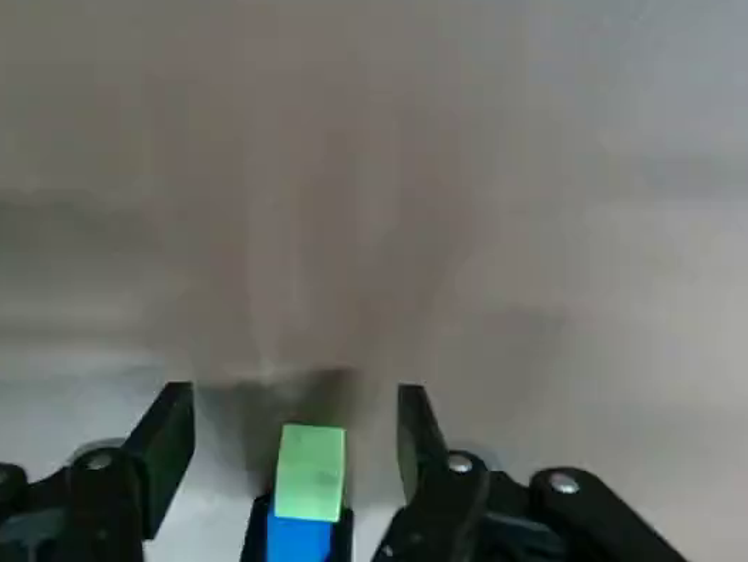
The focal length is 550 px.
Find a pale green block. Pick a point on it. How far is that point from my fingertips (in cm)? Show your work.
Where the fingertips would meet: at (297, 407), depth: about 15.6 cm
Pale green block: at (313, 451), depth: about 16.1 cm
Ahead = object depth - fingertip depth = 16.1 - 15.6 = 0.5 cm
Right of the fingertips: about 0.4 cm
Down from the fingertips: about 1.5 cm
Total distance = sqrt(ahead^2 + right^2 + down^2) = sqrt(0.5^2 + 0.4^2 + 1.5^2) = 1.6 cm
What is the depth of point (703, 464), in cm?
18.3
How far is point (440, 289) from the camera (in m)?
0.162
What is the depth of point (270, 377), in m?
0.173
